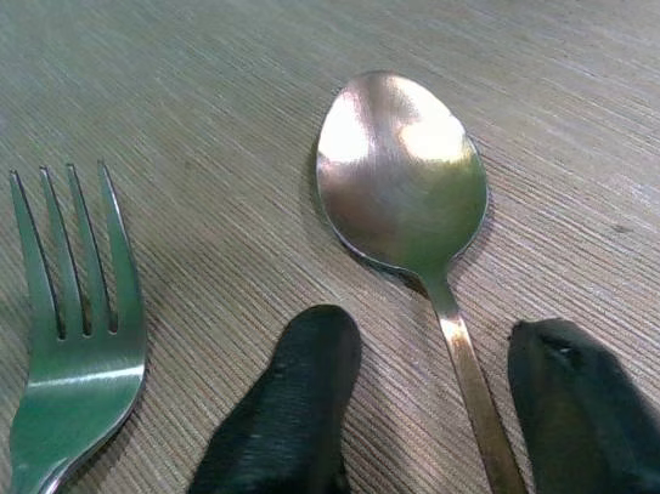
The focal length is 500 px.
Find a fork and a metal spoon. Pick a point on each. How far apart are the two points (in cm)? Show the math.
Fork: pixel (74, 352), depth ≈ 11.3 cm
Metal spoon: pixel (401, 169), depth ≈ 12.6 cm
Offset across the image ≈ 8.8 cm
Depth offset = 12.6 − 11.3 = 1.3 cm
Distance = √(offset across the image² + depth offset²) = √(8.8² + 1.3²) = 8.9 cm
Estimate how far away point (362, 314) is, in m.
0.12
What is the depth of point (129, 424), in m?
0.11
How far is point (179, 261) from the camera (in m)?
0.13
